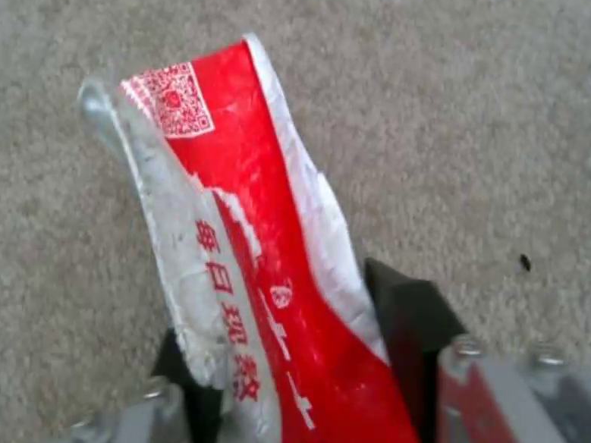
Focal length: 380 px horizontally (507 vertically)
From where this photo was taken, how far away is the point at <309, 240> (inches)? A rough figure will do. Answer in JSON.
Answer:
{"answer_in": 5}
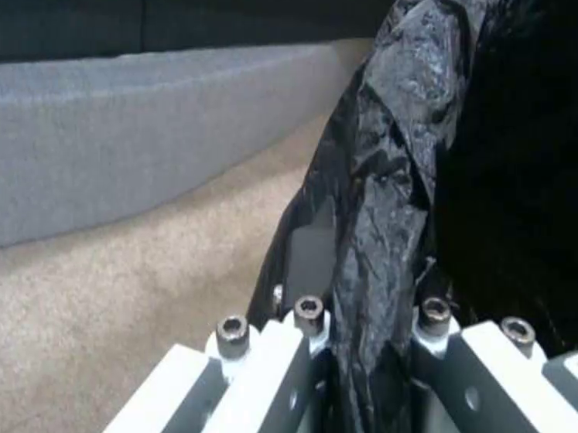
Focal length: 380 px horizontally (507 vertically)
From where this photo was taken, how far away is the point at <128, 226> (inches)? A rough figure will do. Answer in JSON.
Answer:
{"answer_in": 22}
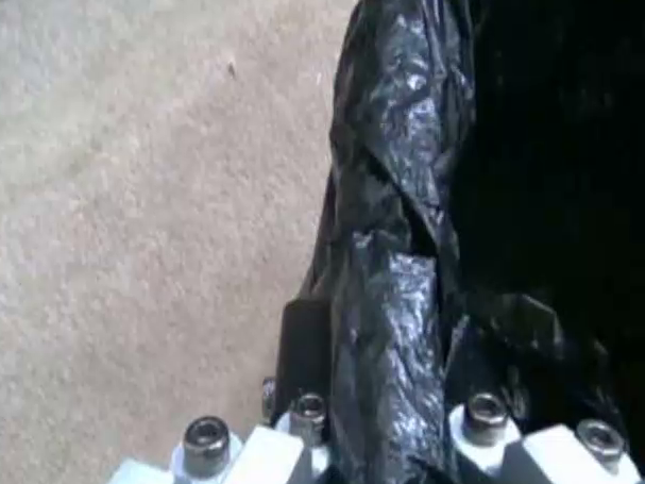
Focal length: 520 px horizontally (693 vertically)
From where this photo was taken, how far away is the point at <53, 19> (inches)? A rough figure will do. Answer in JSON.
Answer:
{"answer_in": 14}
